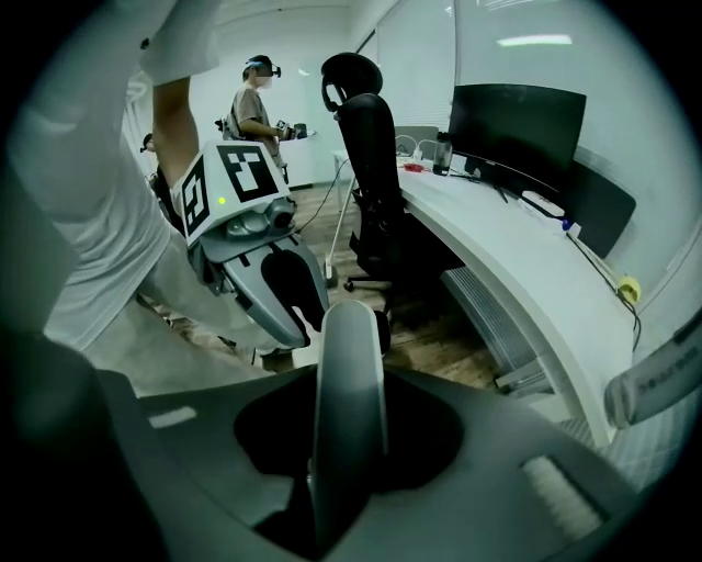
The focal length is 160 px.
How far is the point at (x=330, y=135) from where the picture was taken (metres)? about 2.13 m
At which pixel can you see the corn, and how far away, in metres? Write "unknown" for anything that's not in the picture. unknown
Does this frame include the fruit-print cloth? no
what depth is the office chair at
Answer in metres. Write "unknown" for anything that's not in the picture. about 0.55 m
